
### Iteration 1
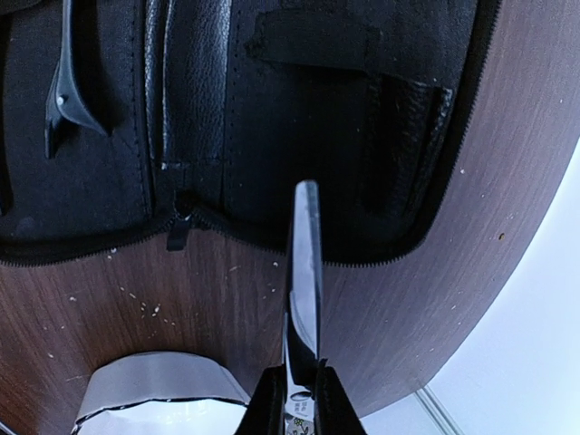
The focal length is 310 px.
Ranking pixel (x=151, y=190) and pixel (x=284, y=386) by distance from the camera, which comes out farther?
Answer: pixel (x=151, y=190)
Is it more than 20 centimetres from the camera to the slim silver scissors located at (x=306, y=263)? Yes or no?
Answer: no
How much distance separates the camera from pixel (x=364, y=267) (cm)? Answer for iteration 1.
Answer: 21.4

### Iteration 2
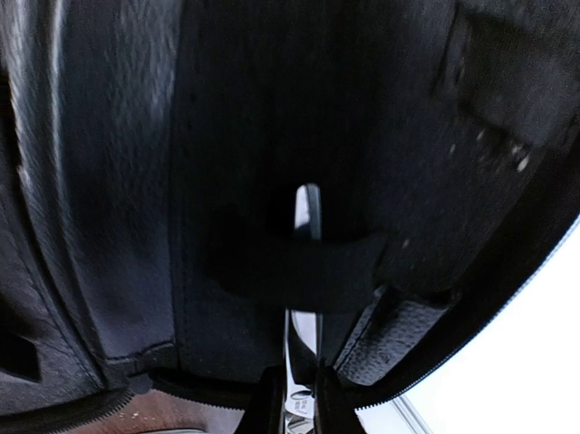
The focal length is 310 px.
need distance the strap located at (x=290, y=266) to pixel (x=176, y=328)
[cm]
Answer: 4.5
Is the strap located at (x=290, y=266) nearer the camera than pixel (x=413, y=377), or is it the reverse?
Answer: strap located at (x=290, y=266)
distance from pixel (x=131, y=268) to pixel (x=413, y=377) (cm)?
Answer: 9.6
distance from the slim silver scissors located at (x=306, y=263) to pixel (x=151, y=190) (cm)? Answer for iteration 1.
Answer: 7.4

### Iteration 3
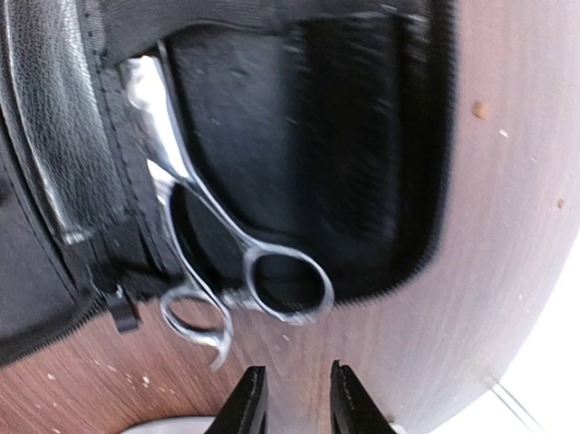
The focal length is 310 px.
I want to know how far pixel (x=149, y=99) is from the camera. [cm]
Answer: 6.7

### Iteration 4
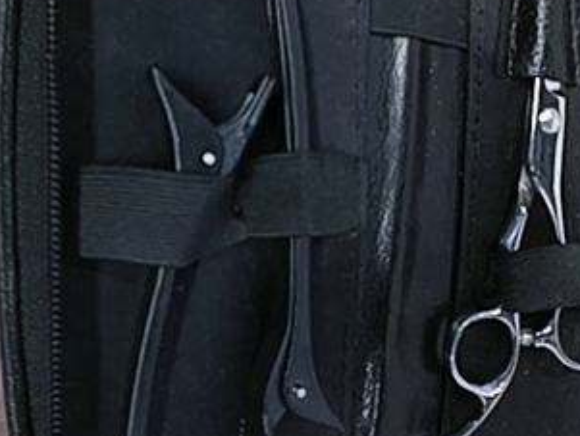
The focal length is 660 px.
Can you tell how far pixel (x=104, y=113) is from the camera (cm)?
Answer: 12.8
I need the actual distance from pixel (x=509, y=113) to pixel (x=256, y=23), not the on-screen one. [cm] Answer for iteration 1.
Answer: 21.3
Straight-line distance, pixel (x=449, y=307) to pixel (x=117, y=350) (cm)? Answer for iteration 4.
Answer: 9.6
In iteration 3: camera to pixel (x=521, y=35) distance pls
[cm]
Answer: 11.6
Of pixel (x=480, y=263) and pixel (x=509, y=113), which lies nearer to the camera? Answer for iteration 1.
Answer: pixel (x=509, y=113)
